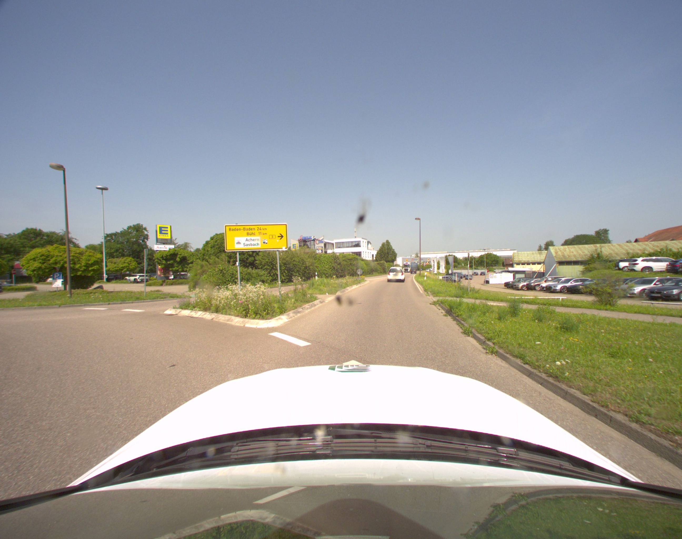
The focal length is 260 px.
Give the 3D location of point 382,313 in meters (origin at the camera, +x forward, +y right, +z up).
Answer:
(8.55, 1.24, -1.50)

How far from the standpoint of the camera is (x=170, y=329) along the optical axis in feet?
22.5

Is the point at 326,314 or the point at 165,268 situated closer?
the point at 326,314

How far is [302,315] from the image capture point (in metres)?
8.64

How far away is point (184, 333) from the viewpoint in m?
6.44

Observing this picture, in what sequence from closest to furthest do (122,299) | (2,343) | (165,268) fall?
(2,343) < (122,299) < (165,268)

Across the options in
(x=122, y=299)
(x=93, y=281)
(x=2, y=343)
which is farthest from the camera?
(x=93, y=281)

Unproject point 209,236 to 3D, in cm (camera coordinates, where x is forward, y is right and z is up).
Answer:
(2584, -1381, 311)

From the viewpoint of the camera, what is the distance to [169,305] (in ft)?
41.4

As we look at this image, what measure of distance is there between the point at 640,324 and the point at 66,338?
587 inches

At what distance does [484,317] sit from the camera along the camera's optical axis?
249 inches

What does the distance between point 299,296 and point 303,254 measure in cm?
1855

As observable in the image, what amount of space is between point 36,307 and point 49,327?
9100mm

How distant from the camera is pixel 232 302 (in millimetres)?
8405

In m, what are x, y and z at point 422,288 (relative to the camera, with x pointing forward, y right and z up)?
(17.72, 5.35, -1.43)

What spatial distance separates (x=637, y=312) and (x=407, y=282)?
1577 centimetres

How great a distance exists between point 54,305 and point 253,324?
1427cm

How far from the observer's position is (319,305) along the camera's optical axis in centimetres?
1072

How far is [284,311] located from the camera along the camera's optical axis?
8.54 meters

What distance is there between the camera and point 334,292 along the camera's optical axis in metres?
15.3

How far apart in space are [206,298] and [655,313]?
17.2 m

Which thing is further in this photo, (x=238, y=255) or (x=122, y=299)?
(x=238, y=255)

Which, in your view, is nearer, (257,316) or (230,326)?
(230,326)
